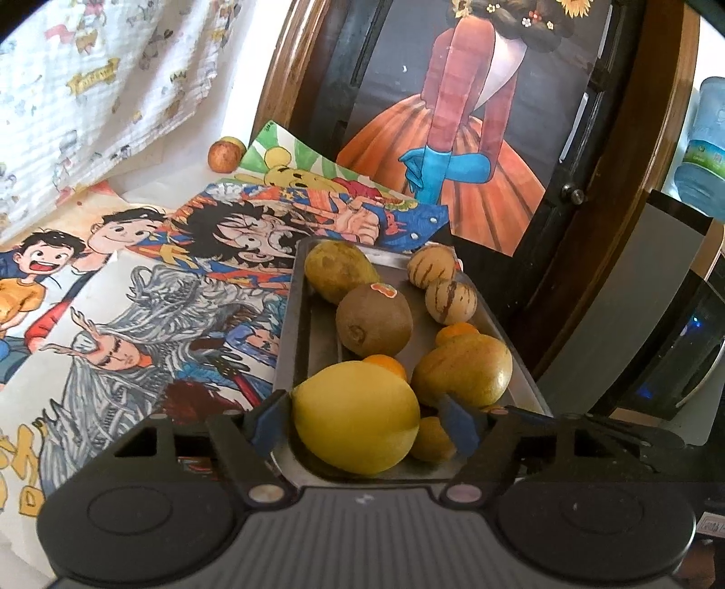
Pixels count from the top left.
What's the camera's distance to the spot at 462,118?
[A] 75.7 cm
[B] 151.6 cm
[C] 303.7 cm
A
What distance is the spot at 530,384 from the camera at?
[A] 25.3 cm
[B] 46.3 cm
A
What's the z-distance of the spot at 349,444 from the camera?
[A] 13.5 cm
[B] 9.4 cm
A
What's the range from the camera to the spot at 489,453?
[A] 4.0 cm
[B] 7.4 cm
B
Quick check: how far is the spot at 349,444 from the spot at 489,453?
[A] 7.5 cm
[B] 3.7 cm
A
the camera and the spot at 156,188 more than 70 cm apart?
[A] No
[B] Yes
A
